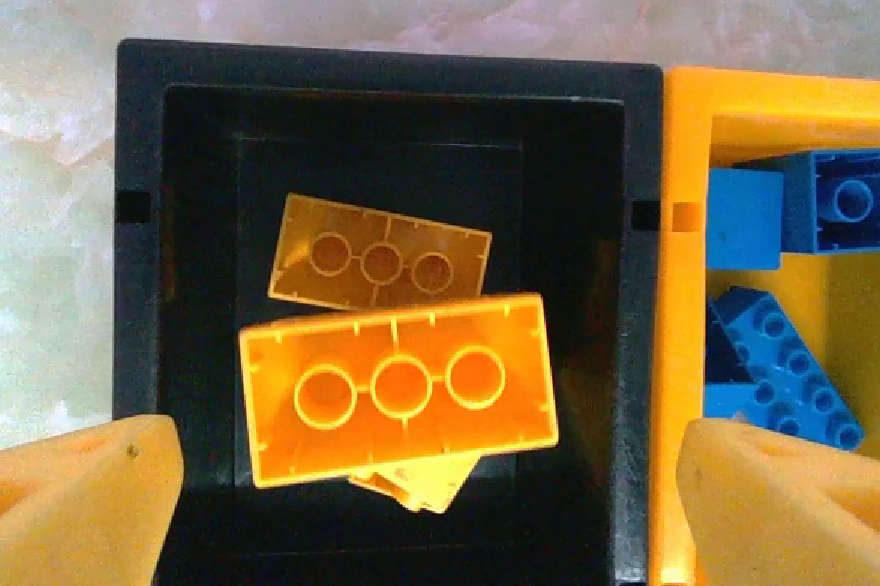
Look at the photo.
Query: Is it left or right that the blue lego at 843,195 needs to move in order to be horizontally centred in the image?
Result: Left.
Query: Tell me whether the black container at 529,152 has to head closer to the camera or farther from the camera to reach the orange lego at 350,391.
Result: Closer.
Query: The small blue brick at 796,402 is where the black container at 529,152 has to end up. Which way does it move, left or right?
Result: Right.
